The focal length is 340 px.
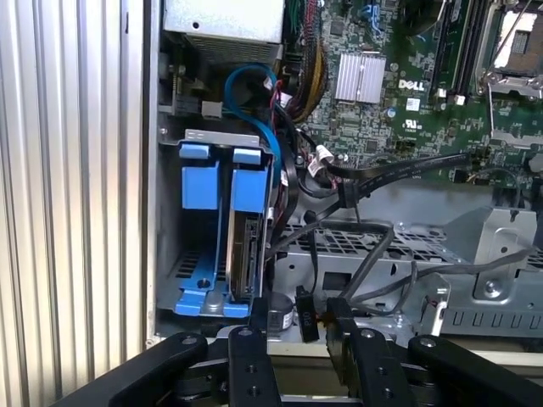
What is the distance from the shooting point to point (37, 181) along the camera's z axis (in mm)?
350

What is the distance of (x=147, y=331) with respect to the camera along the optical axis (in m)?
0.216

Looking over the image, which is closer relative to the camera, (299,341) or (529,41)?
(299,341)

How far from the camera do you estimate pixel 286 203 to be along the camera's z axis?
9.97 inches

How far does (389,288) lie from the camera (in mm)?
278

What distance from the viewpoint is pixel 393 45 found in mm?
316

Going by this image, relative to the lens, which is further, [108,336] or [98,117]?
[108,336]

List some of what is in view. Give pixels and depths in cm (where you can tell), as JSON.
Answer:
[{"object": "disk", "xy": [244, 246], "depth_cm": 22.3}, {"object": "black wire connector", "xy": [303, 320]}]

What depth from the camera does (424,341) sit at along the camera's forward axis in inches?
4.10

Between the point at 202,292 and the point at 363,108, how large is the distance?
0.749 feet

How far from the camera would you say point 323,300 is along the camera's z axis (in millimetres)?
283

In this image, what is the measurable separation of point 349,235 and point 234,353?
0.265 meters

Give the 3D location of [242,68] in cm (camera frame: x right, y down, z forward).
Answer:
(-2.2, -10.1, 24.3)

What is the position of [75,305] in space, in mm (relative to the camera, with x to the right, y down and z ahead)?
(-229, 115, 386)

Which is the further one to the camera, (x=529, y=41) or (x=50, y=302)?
(x=50, y=302)

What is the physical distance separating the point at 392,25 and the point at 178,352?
1.095ft

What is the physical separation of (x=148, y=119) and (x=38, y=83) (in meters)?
0.230

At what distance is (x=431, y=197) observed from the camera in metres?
0.370
